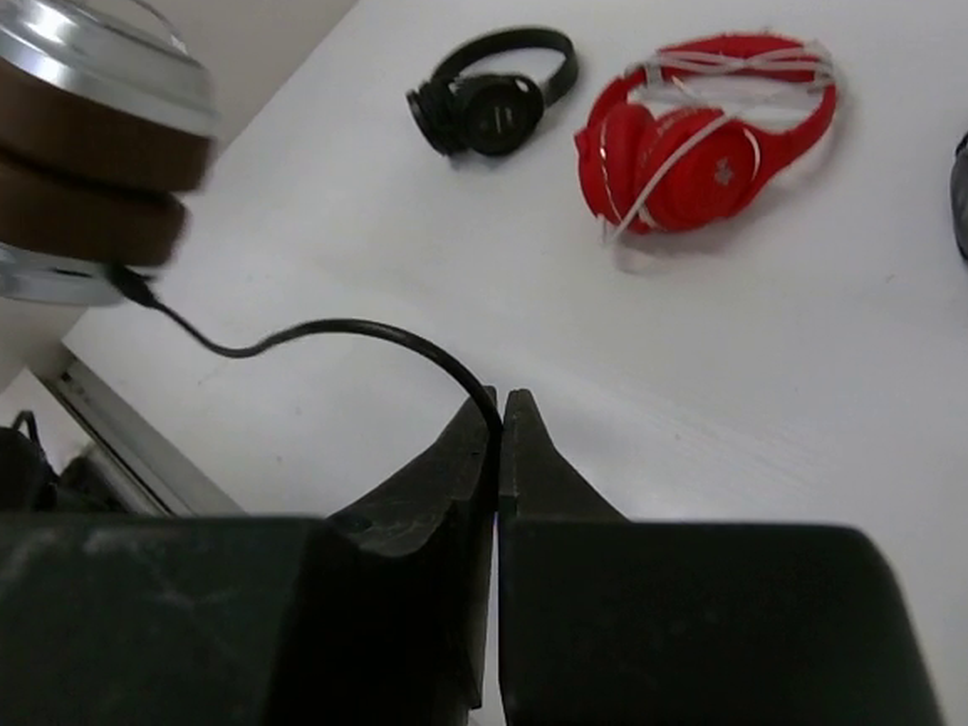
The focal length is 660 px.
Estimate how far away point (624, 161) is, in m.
0.434
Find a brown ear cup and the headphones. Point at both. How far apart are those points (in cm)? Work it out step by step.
Brown ear cup: at (86, 140), depth ≈ 20.7 cm
Headphones: at (489, 114), depth ≈ 55.9 cm
Difference across the image ≈ 15.8 cm
Depth difference = 55.9 - 20.7 = 35.2 cm
Straight-line distance = sqrt(difference across the image^2 + depth difference^2) = sqrt(15.8^2 + 35.2^2) = 38.6 cm
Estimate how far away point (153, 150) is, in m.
0.221
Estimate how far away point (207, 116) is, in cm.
23.4
